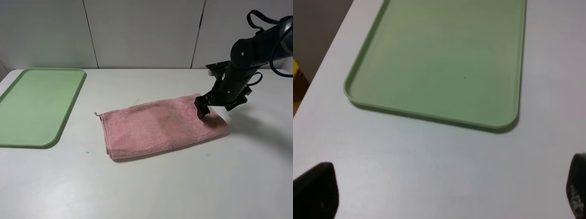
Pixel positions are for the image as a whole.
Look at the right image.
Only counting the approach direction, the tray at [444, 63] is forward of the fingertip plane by 0.334 meters.
